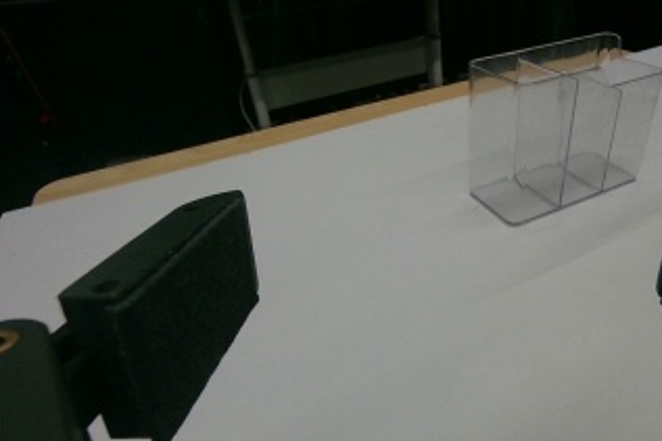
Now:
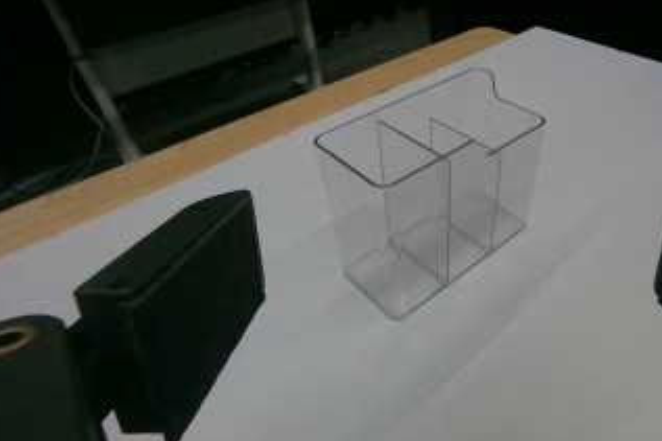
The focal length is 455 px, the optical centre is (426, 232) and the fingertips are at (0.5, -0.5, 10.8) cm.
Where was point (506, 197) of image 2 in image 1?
[618, 159]
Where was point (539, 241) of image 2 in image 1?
[648, 190]
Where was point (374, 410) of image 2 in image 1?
[488, 279]
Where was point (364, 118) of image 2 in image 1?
[507, 57]
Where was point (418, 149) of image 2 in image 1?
[548, 72]
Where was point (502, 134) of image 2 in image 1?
[623, 76]
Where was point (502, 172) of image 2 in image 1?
[618, 119]
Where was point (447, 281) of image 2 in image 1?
[560, 205]
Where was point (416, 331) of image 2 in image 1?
[529, 235]
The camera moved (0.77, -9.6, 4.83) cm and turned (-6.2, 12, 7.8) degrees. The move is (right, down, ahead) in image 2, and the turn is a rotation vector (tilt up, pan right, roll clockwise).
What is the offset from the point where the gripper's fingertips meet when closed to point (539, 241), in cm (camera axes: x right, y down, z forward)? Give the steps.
Same point in image 1: (648, 190)
Lens distortion: small
With the camera's turn undone = (648, 190) rotated by (6.2, -12, -7.8) degrees = (532, 123)
Disparity in y = 123 - 241 = -118 px
Pixels from centre = 123 - 232 = -109 px
Depth = (focal length · move down - pixels from centre · move ahead) / disparity = (455 · (-9.6) - (-109) · 4.83) / (-118) = (-4368 - (-526.47)) / (-118) = -3841.53 / (-118) = 32.6 cm
Right of the camera = (x - centre x) · depth / focal length = (539 - 426) · 32.6 / 455 = 8.1 cm
Down from the camera = (y - centre y) · depth / focal length = (241 - 232) · 32.6 / 455 = 0.6 cm
From the fingertips = (right, down, depth) - fingertips = (8.1, 0.6, 32.6) - (0.5, -0.5, 10.8) = (7.6, 1.1, 21.8) cm
If I closed now, would that point be between the fingertips? no
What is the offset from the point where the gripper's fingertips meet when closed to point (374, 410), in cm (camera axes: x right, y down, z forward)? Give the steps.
Same point in image 1: (488, 279)
Lens distortion: small
With the camera's turn undone = (488, 279) rotated by (6.2, -12, -7.8) degrees = (395, 227)
Disparity in y = 227 - 410 = -183 px
Pixels from centre = 227 - 232 = -5 px
Depth = (focal length · move down - pixels from centre · move ahead) / disparity = (455 · (-9.6) - (-5) · 4.83) / (-183) = (-4368 - (-24.15)) / (-183) = -4343.85 / (-183) = 23.7 cm
Right of the camera = (x - centre x) · depth / focal length = (374 - 426) · 23.7 / 455 = -2.7 cm
Down from the camera = (y - centre y) · depth / focal length = (410 - 232) · 23.7 / 455 = 9.3 cm
From the fingertips = (right, down, depth) - fingertips = (-2.7, 9.3, 23.7) - (0.5, -0.5, 10.8) = (-3.2, 9.8, 12.9) cm
If I closed now, would that point be between the fingertips? no
